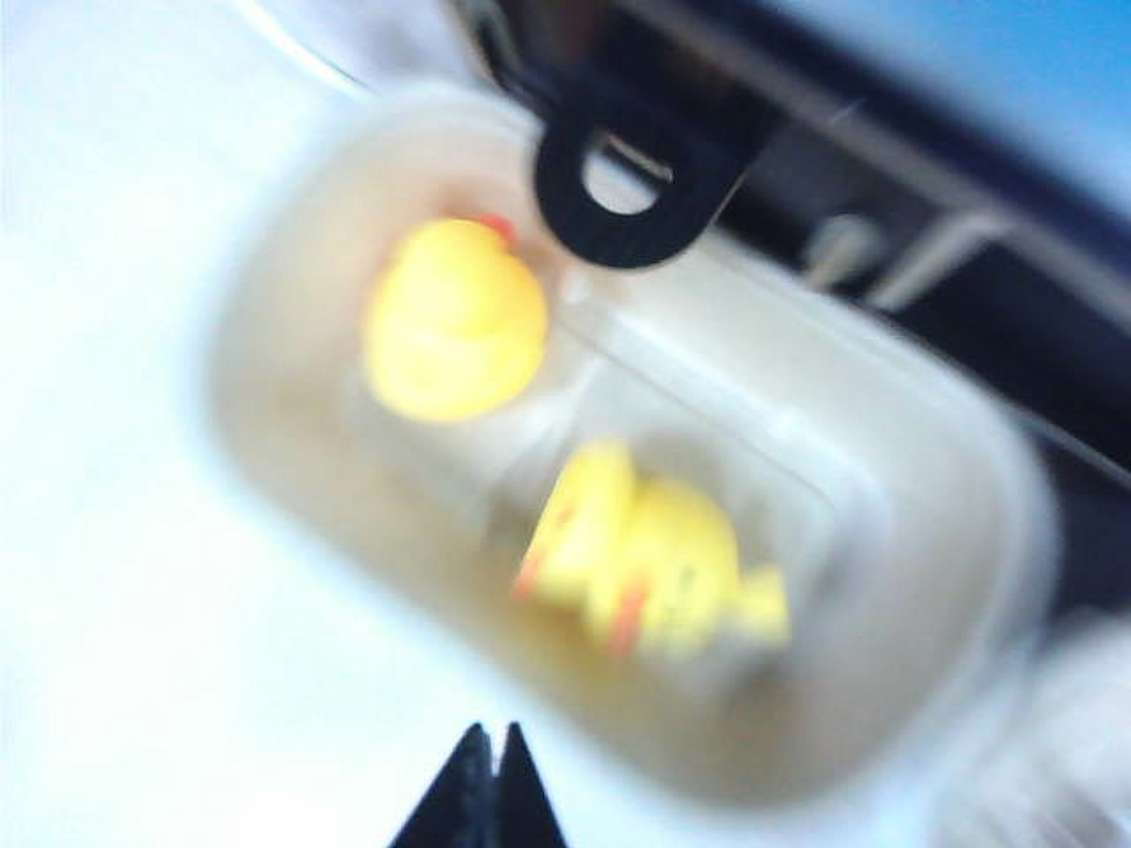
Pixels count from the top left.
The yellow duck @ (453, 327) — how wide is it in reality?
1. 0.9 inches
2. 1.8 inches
2.
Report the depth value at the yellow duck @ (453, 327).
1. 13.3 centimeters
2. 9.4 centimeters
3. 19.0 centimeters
3.
